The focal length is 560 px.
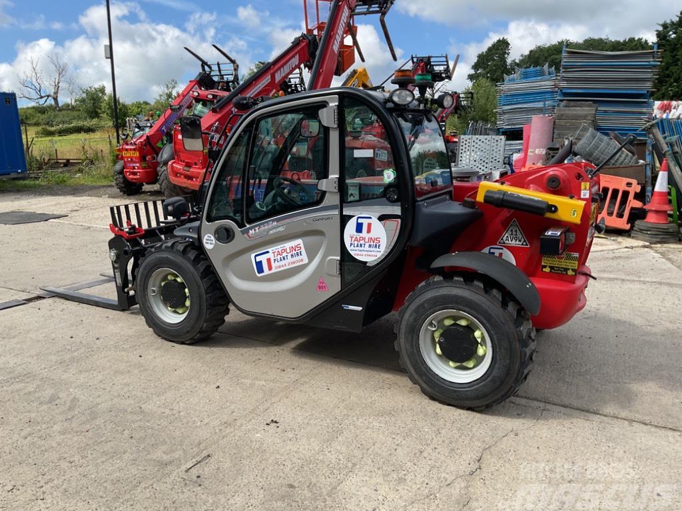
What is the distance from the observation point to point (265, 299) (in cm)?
427

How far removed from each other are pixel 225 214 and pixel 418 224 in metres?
1.58

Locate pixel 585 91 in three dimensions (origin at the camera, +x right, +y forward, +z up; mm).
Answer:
(5349, 12258, 3588)

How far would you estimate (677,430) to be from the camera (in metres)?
3.36

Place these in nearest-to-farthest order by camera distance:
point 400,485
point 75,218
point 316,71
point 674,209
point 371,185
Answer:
point 400,485, point 371,185, point 316,71, point 674,209, point 75,218

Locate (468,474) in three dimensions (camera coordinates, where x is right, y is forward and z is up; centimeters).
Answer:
(67, 295, -115)

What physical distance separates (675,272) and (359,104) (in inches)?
205

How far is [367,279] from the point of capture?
3.80 m

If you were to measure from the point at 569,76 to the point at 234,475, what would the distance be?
12040 millimetres

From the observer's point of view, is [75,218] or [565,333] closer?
[565,333]

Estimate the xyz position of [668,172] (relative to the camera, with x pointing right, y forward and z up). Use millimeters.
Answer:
(5184, 8883, 1313)

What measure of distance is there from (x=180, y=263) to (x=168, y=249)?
0.20m

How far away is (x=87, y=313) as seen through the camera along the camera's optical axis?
18.6 feet

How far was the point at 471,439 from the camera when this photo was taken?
3.26 metres

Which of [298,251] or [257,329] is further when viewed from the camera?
[257,329]

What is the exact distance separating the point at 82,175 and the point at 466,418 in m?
20.6

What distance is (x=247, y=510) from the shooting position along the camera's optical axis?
2.71m

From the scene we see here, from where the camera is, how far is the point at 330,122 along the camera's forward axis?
3.71 meters

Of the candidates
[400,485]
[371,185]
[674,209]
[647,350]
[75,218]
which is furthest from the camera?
[75,218]

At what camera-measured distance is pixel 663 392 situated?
12.6ft

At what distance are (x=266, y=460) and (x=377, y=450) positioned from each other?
2.05 ft

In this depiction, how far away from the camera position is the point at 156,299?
4879 millimetres
